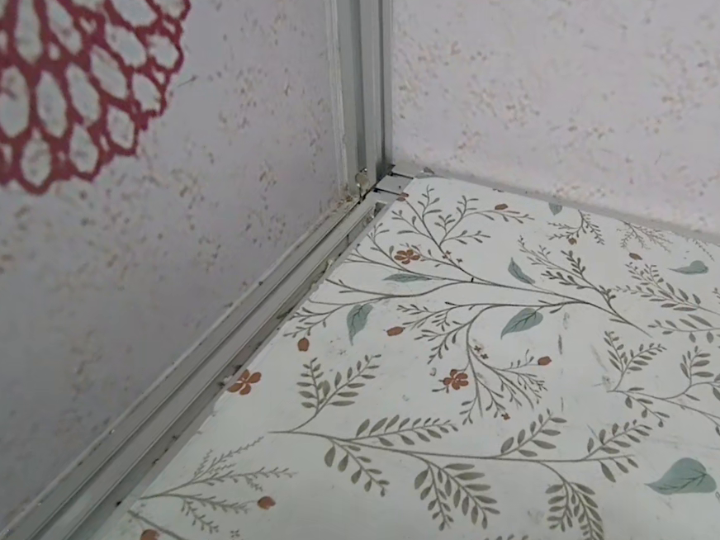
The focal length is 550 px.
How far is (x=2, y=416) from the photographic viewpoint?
28.4cm

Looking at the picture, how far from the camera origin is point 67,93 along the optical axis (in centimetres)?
28.5

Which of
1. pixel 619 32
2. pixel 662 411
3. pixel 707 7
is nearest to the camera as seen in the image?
pixel 662 411

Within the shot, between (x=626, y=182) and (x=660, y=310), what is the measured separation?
0.147 metres

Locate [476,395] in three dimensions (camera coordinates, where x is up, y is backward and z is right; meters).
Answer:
(-0.060, -0.272, 0.060)

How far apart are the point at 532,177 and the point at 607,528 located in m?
0.310

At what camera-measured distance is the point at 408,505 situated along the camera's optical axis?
0.748 feet

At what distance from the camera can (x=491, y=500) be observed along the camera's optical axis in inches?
8.87

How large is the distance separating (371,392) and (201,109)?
0.188 metres

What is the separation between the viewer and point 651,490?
8.66 inches

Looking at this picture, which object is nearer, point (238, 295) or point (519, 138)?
point (238, 295)

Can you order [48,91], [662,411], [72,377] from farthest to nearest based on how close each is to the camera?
[72,377]
[48,91]
[662,411]

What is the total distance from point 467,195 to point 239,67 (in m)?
0.174

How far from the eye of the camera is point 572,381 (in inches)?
10.78

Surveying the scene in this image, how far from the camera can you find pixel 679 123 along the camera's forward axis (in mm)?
384

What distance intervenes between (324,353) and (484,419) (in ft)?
0.303

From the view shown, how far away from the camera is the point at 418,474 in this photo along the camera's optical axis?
24.0cm

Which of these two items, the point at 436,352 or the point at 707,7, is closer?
the point at 436,352

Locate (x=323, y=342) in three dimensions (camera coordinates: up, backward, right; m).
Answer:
(-0.038, -0.309, -0.018)

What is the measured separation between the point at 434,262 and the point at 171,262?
15.7cm

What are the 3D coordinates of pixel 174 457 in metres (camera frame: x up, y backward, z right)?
(-0.081, -0.264, -0.081)

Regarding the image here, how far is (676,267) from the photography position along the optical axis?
1.124ft

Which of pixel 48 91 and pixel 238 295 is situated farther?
pixel 238 295
